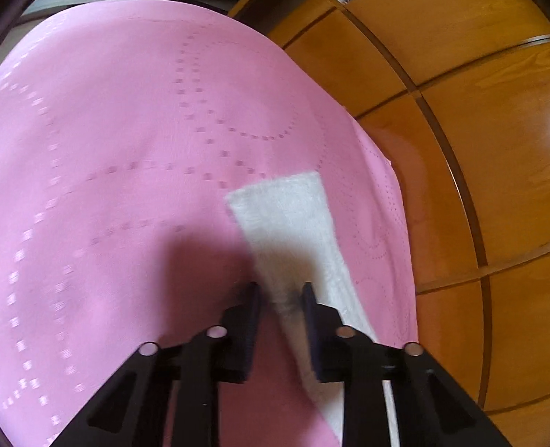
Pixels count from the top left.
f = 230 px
| the spot at pixel (429, 91) depth | 314 mm |
| the spot at pixel (454, 186) depth | 317 mm |
| the spot at pixel (425, 78) depth | 312 mm |
| the spot at pixel (308, 63) depth | 490 mm |
| the spot at pixel (328, 353) depth | 72 mm |
| the spot at pixel (453, 344) depth | 312 mm |
